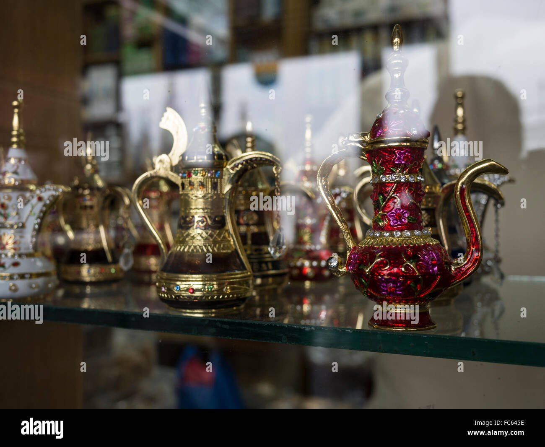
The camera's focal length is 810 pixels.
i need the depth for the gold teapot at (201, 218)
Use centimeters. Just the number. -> 39.4
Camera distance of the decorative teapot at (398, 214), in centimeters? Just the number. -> 34.5
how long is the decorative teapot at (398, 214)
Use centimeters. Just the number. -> 12.9
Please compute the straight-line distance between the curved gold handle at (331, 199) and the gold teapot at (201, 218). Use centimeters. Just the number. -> 6.9
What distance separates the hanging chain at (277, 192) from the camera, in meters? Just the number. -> 0.391
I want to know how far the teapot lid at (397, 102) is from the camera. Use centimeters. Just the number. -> 34.4
